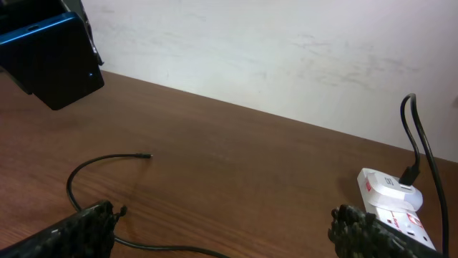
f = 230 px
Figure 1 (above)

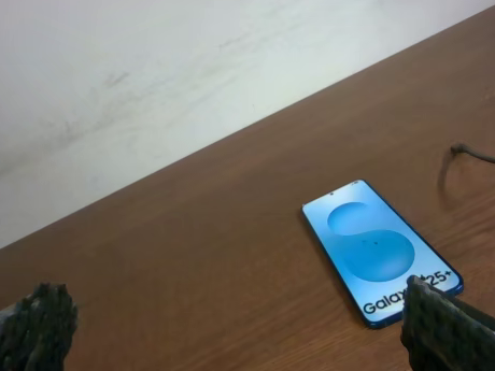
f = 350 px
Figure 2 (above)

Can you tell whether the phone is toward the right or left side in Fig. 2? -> right
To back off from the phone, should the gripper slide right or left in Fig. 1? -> right
